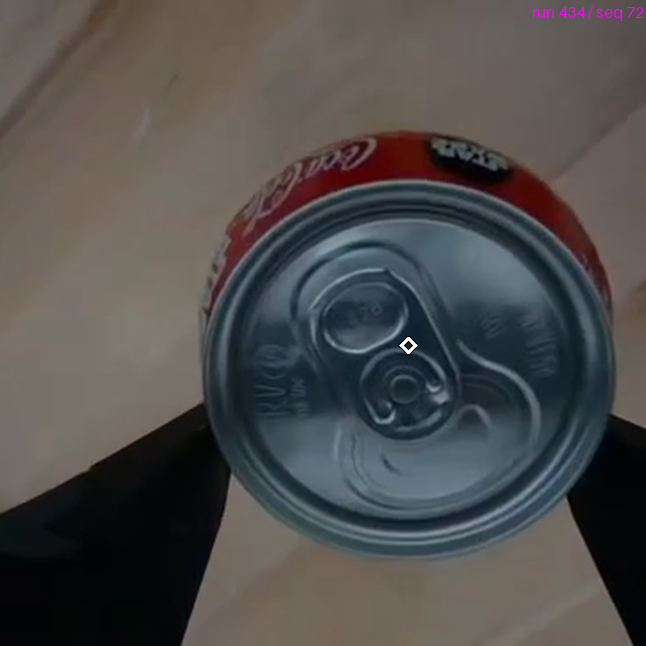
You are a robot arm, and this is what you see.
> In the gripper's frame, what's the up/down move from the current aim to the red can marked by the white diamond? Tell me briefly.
Estimate: 27 mm up.
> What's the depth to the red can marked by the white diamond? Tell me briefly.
I'd say 77 mm.
